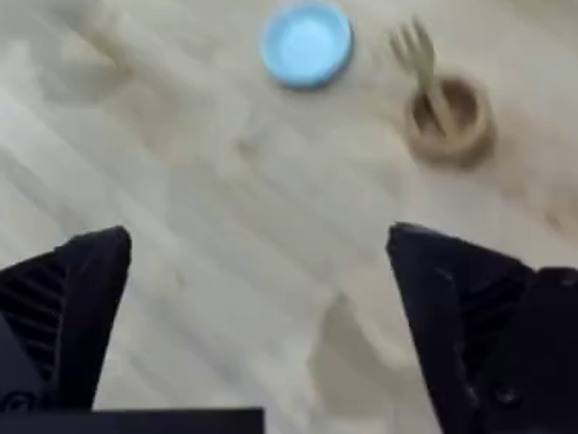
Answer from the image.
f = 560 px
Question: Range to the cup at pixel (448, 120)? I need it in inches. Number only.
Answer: 16.5

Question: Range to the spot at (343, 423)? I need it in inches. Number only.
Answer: 17.3

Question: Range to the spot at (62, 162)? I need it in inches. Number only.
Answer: 21.0

